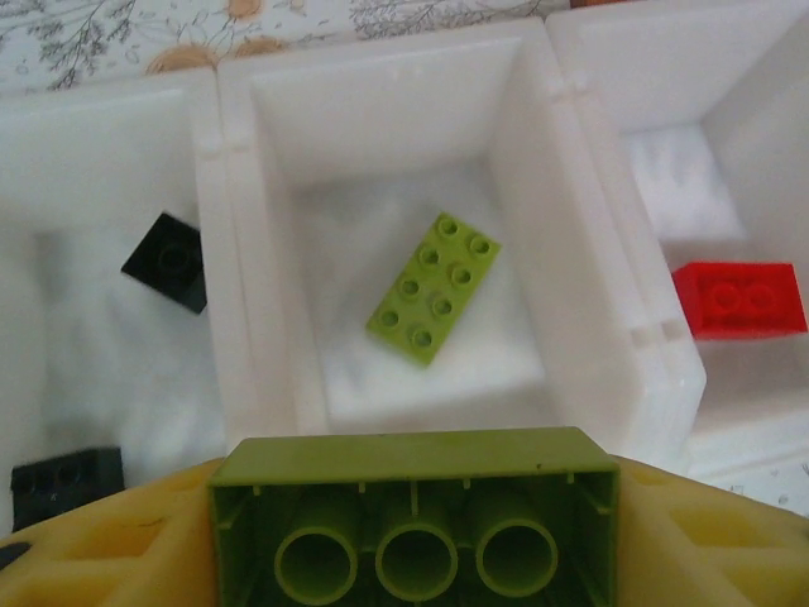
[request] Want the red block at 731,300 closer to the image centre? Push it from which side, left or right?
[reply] right
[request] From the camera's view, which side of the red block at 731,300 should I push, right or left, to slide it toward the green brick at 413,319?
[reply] right
